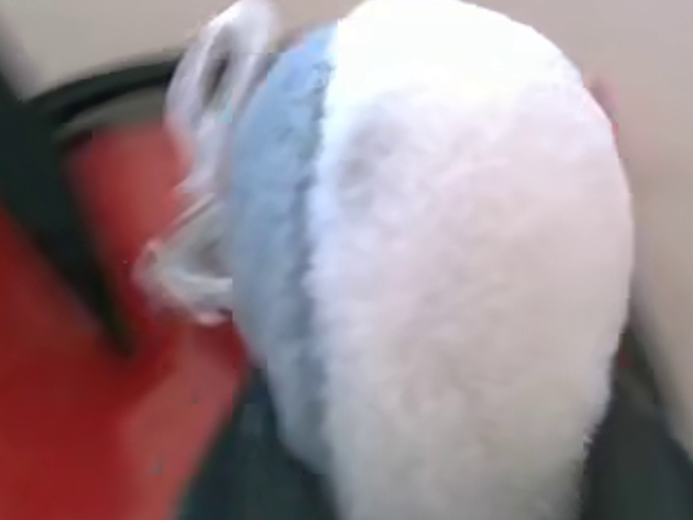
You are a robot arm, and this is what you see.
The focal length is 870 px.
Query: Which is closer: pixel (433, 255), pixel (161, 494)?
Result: pixel (433, 255)
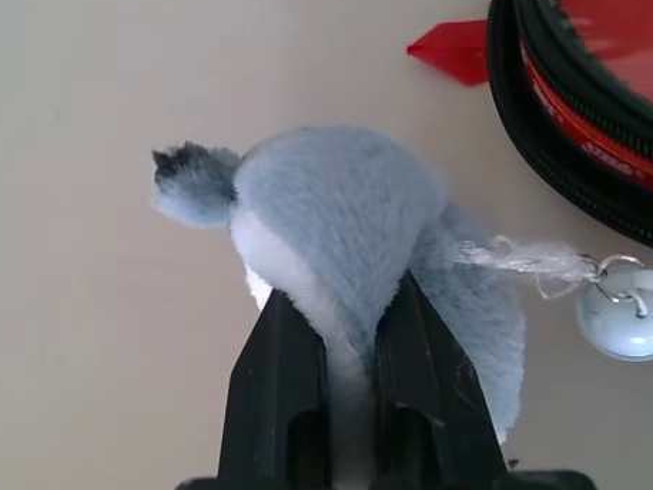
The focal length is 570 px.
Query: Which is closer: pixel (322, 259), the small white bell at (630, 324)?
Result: pixel (322, 259)
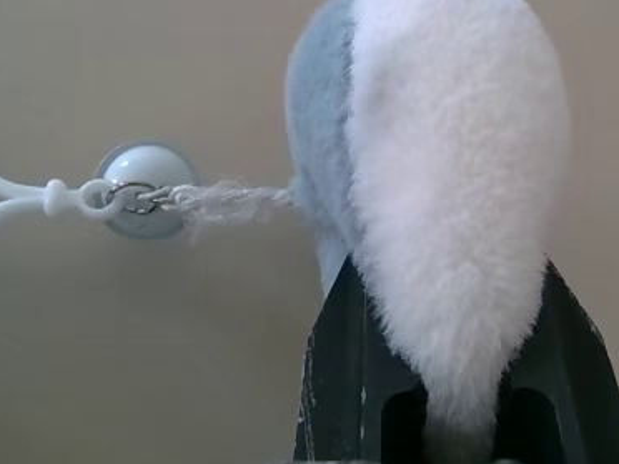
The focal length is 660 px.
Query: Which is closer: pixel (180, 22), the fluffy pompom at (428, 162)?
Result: the fluffy pompom at (428, 162)
